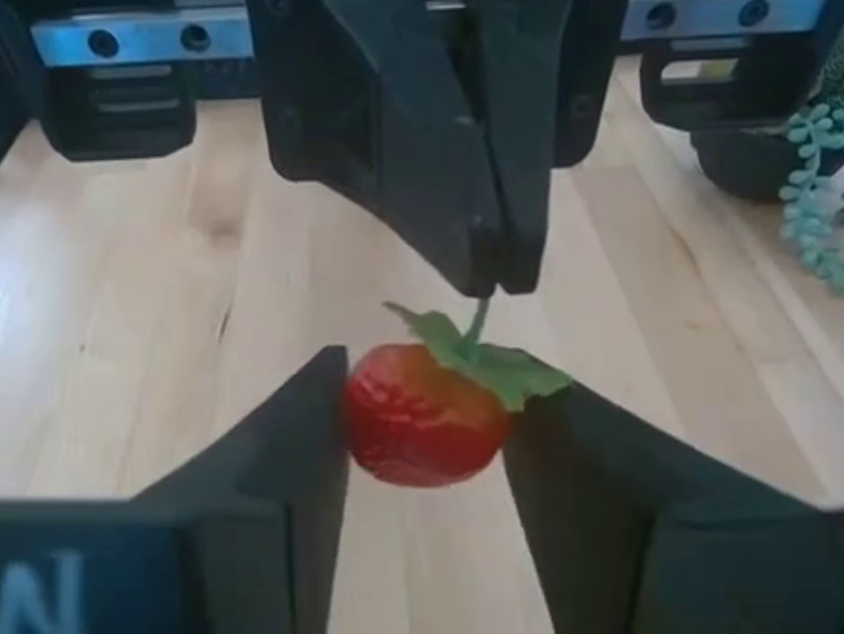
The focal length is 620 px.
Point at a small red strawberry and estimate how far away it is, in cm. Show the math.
Location: (438, 388)
Edges: (361, 466), (478, 343)
Size in pixels = √((478 - 361)² + (466 - 343)²) = 170 px
Real size ≈ 2.7 cm
Distance = focal length × real size / size in pixels = 620 × 2.7 / 170 = 9.8 cm
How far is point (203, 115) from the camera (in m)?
0.549
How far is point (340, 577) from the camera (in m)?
0.260
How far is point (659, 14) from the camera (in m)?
0.135
